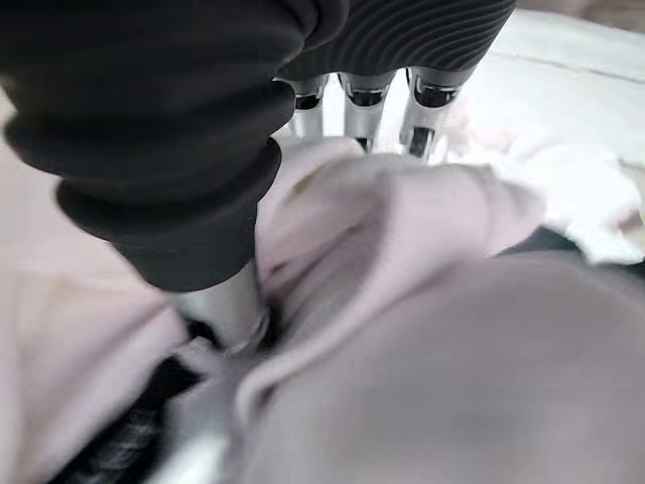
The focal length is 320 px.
I need the actual distance from the spot at (518,468) to the spot at (483,429), not the on-screen one. Reply in plain English. -> About 1.3 centimetres.
Could you estimate how far the spot at (604,395) is from the camera? Reply in plain English. -> 7.1 centimetres from the camera.
What's the distance to the spot at (587,379) from the camera position? Reply in plain English. -> It's about 7.3 centimetres away.
What is the distance between the spot at (556,360) and the spot at (184,291), measured point to point? Reply in plain English. -> Straight line: 8.7 centimetres.
How far back from the lens is the spot at (556,360)? Reply in plain English. -> I'd say 7.5 centimetres.
what's the real distance the spot at (587,379) to the spot at (622,297)
Reply in plain English. -> It's about 2.8 centimetres.
Are the camera and the spot at (184,291) separated by more than 3.4 centimetres? Write 1 for yes and 0 for no. -> 1
What's the camera depth reading for the spot at (622,297)? Reply in plain English. -> Looks like 8.4 centimetres.
